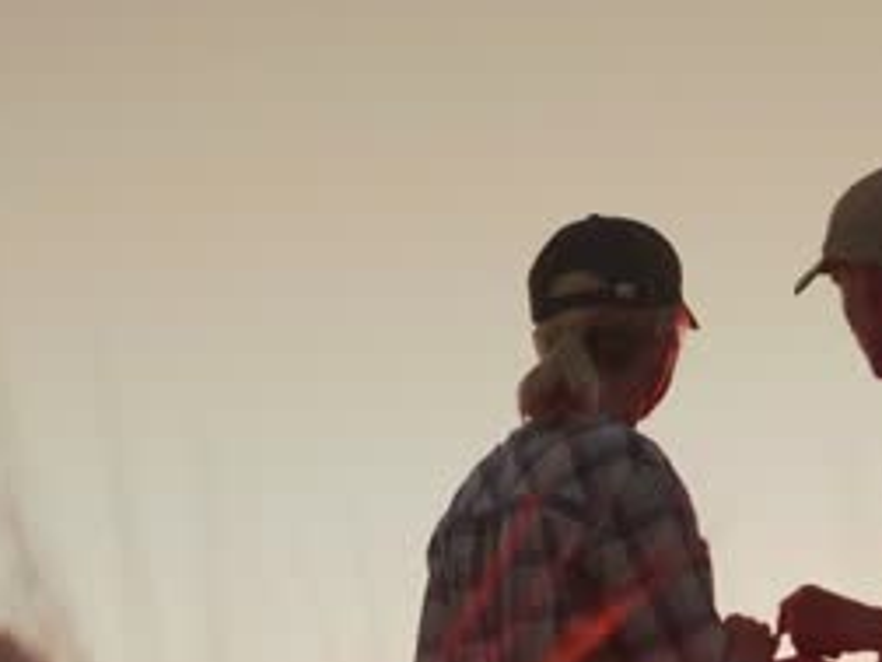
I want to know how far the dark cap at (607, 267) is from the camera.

~456.7 cm.

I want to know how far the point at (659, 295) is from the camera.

~458.0 cm.

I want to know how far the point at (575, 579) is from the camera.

~448.9 cm.

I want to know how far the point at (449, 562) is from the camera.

~465.6 cm.

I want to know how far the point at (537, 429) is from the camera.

~457.8 cm.

